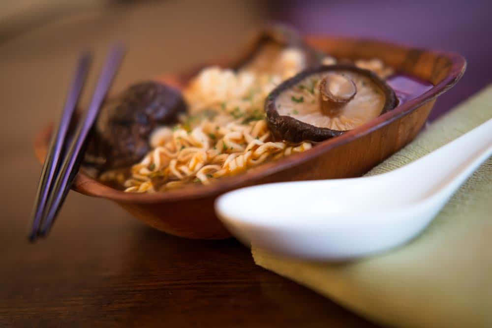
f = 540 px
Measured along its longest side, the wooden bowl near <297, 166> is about 150 mm.
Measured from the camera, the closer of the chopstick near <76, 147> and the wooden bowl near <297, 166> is the wooden bowl.
